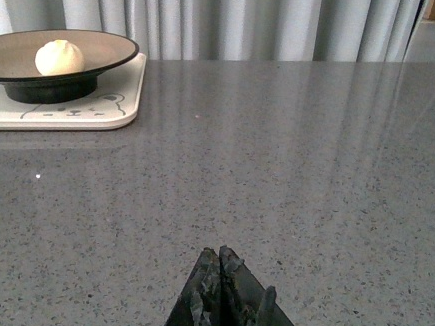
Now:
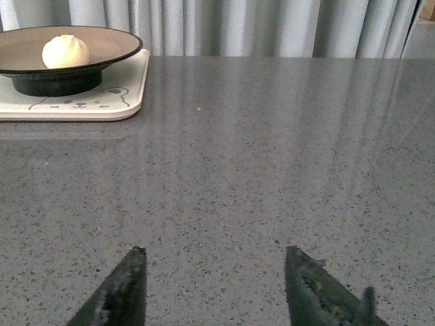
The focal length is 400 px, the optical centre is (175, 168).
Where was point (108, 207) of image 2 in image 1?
[102, 224]
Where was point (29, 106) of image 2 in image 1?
[21, 114]
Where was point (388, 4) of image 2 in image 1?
[390, 7]
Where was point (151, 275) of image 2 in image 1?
[146, 301]
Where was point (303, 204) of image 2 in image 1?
[306, 220]
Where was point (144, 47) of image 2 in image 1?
[141, 51]
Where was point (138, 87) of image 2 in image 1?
[134, 93]
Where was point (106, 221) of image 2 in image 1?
[99, 240]
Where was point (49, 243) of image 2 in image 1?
[39, 265]
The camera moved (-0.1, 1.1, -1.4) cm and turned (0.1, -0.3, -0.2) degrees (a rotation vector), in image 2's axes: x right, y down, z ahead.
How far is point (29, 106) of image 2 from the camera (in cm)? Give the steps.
Match in image 1: (21, 114)
Lens distortion: small
With the camera's turn undone = (21, 114) rotated by (-0.1, 0.3, 0.2) degrees = (24, 114)
Parallax in y = 114 − 106 = 8 px, too small to triangulate
Depth by eye ≈ 45.8 cm
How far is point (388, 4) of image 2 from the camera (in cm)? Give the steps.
Match in image 1: (390, 7)
Lens distortion: small
With the camera's turn undone = (390, 7) rotated by (-0.1, 0.3, 0.2) degrees = (393, 8)
Parallax in x = 393 − 388 = 5 px, too small to triangulate
Depth by eye ≈ 62.1 cm
